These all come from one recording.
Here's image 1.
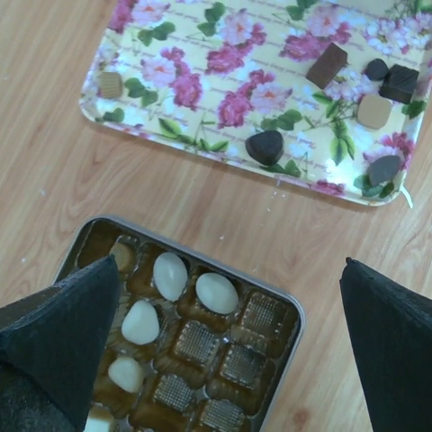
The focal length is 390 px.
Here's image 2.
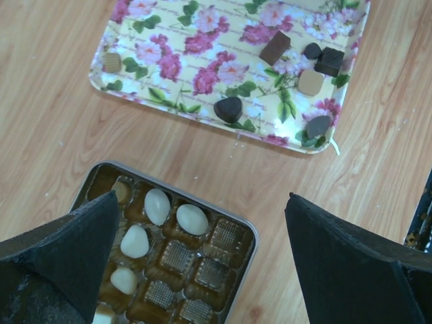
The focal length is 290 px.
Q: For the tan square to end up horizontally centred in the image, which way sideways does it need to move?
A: left
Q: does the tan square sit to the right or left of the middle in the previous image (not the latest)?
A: right
